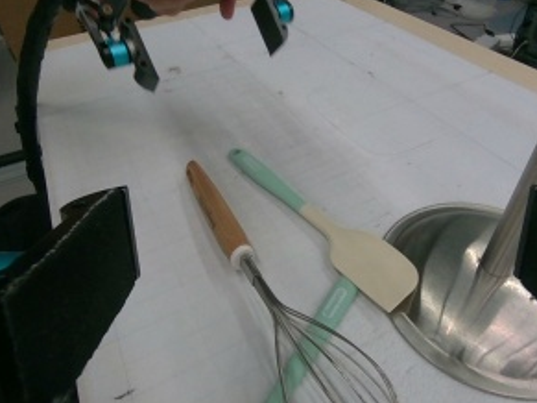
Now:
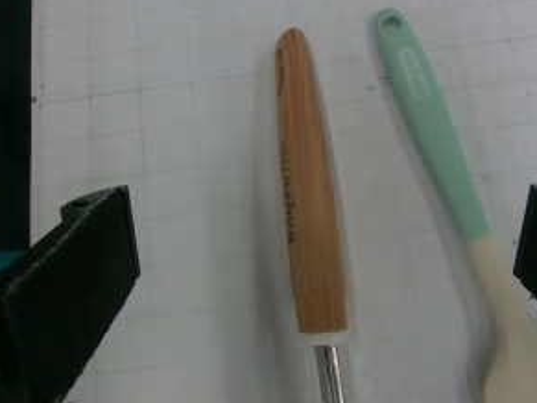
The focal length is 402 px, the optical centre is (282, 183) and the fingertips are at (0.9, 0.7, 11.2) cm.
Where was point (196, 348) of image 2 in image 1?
[178, 304]
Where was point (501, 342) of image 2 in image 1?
[330, 241]
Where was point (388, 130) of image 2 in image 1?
[249, 188]
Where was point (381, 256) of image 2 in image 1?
[263, 233]
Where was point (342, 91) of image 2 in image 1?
[223, 182]
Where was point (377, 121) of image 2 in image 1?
[243, 187]
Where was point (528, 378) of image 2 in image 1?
[347, 246]
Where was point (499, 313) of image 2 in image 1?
[324, 229]
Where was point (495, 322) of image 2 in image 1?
[325, 235]
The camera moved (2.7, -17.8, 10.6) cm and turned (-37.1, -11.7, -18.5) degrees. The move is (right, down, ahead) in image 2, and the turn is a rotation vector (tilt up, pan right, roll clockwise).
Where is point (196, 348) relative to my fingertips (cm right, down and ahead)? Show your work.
Same point in image 1: (178, 304)
Lens distortion: small
Without the rotation = (178, 304) rotated by (37.1, 11.7, 18.5) degrees = (272, 11)
Shift in y = 11 - 348 = -337 px
Pixels from centre = 11 - 183 = -172 px
Depth = (focal length * move down - pixels from centre * move ahead) / shift = (402 * (-17.8) - (-172) * 10.6) / (-337) = (-7155.6 - (-1823.2)) / (-337) = -5332.4 / (-337) = 15.8 cm
Right of the camera = (x - centre x) * depth / focal length = (196 - 282) * 15.8 / 402 = -3.4 cm
Down from the camera = (y - centre y) * depth / focal length = (348 - 183) * 15.8 / 402 = 6.5 cm
From the fingertips = (right, down, depth) - fingertips = (-3.4, 6.5, 15.8) - (0.9, 0.7, 11.2) = (-4.3, 5.8, 4.6) cm
Would the fingertips close on that exact spot? no
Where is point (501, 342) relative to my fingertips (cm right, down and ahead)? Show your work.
Same point in image 1: (330, 241)
Lens distortion: small
Without the rotation = (330, 241) rotated by (37.1, 11.7, 18.5) degrees = (452, -7)
Shift in y = -7 - 342 = -349 px
Pixels from centre = -7 - 183 = -190 px
Depth = (focal length * move down - pixels from centre * move ahead) / shift = (402 * (-17.8) - (-190) * 10.6) / (-349) = (-7155.6 - (-2014)) / (-349) = -5141.6 / (-349) = 14.7 cm
Right of the camera = (x - centre x) * depth / focal length = (501 - 282) * 14.7 / 402 = 8.0 cm
Down from the camera = (y - centre y) * depth / focal length = (342 - 183) * 14.7 / 402 = 5.8 cm
From the fingertips = (right, down, depth) - fingertips = (8.0, 5.8, 14.7) - (0.9, 0.7, 11.2) = (7.1, 5.1, 3.5) cm
Would the fingertips close on that exact spot? no
